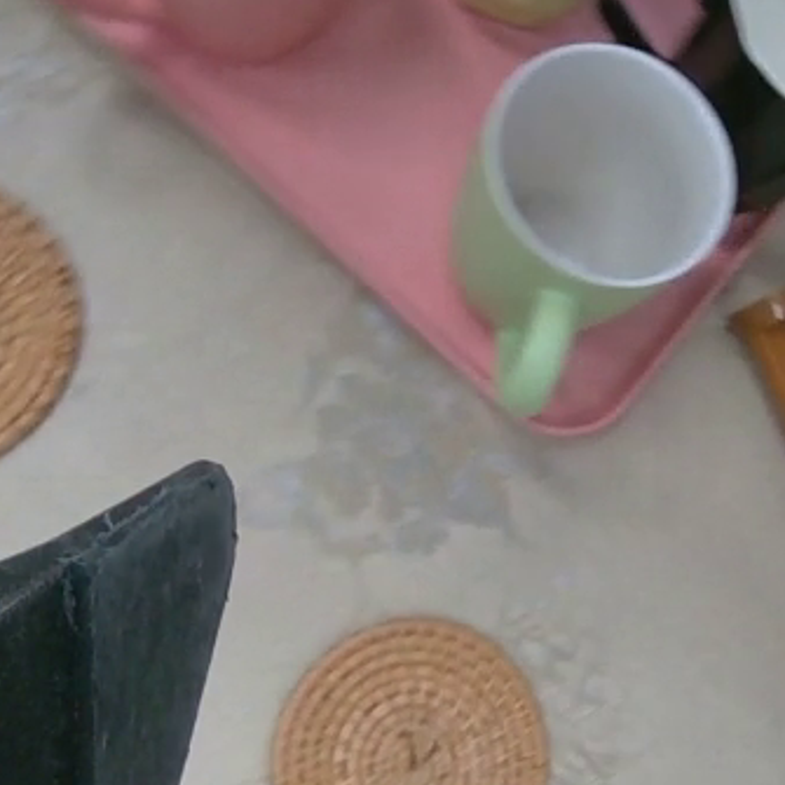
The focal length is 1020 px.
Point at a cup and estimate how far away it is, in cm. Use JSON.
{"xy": [594, 207], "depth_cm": 38.8}
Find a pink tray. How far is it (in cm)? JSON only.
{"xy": [345, 125], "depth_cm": 39.9}
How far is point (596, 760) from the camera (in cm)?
37.9
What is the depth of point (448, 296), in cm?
39.5
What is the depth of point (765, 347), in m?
0.411
